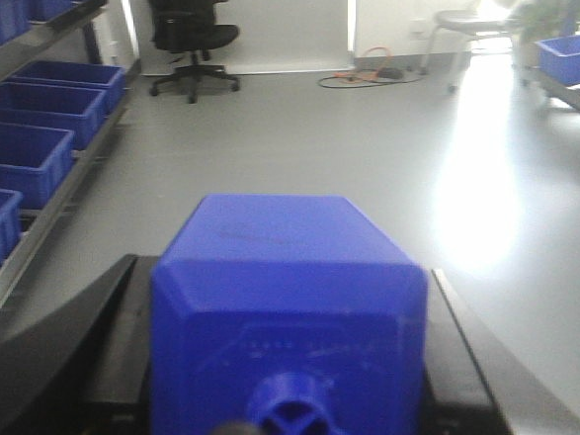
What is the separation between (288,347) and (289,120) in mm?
2953

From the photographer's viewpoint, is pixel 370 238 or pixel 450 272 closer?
pixel 370 238

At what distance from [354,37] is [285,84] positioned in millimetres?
644

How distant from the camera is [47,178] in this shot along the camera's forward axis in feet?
5.630

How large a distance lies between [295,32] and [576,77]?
75.07 inches

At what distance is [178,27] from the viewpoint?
10.189 feet

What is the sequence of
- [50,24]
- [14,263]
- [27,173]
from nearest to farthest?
1. [14,263]
2. [27,173]
3. [50,24]

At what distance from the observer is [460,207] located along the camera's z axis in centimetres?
207.8

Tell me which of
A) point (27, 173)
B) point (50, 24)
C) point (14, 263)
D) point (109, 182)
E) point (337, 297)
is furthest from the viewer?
point (109, 182)

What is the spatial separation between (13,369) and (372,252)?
0.193ft

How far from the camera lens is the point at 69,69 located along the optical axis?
8.607ft

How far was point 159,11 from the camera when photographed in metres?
3.146

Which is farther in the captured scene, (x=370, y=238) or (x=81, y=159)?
(x=81, y=159)

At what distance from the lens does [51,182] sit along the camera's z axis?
175.8 cm

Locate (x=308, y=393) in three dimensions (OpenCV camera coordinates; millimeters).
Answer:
(3, 26, 74)

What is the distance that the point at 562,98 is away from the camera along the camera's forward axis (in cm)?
266.7

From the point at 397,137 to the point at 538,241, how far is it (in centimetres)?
103.4

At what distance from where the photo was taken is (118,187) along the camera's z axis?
2.317 meters

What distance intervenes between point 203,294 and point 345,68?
3911 mm

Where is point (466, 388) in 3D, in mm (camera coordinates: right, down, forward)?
(28, 27, 81)

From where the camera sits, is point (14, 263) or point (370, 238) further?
point (14, 263)

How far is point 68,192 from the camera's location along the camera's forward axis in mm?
1925

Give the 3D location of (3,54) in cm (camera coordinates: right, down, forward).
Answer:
(-90.1, -51.2, 150.4)
